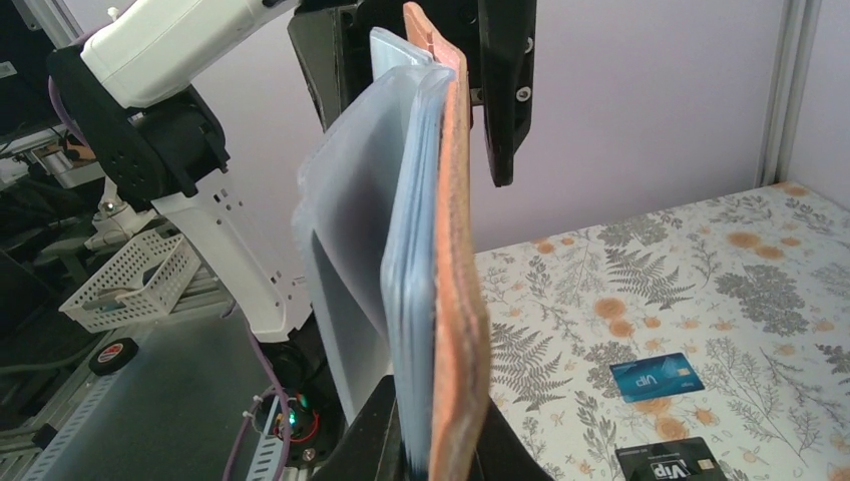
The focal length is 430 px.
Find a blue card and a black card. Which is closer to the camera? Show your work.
Blue card: pixel (660, 376), depth ≈ 48.9 cm
Black card: pixel (677, 460), depth ≈ 41.2 cm
Compare the depths: 41.2 < 48.9
Closer to the camera: black card
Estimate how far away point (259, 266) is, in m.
0.445
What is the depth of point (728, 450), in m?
0.408
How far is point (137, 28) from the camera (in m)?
0.305
